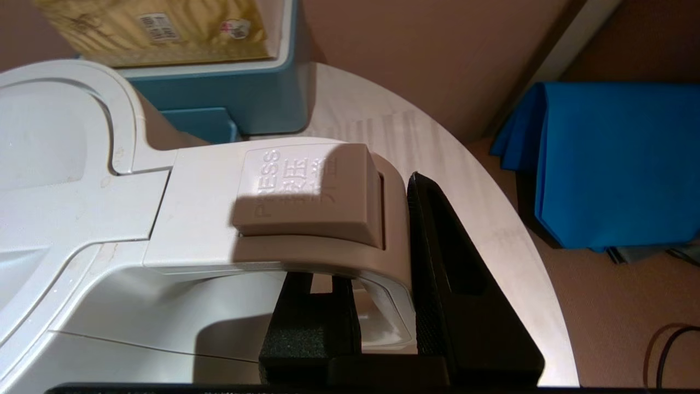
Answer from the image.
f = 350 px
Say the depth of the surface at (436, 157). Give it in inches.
12.4 inches
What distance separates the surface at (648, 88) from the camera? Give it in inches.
20.1 inches
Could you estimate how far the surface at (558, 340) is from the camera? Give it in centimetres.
23.8 centimetres
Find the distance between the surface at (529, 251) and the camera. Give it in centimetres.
27.1 centimetres
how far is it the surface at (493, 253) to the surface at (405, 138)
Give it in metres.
0.127 metres
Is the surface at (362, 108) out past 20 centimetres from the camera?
yes
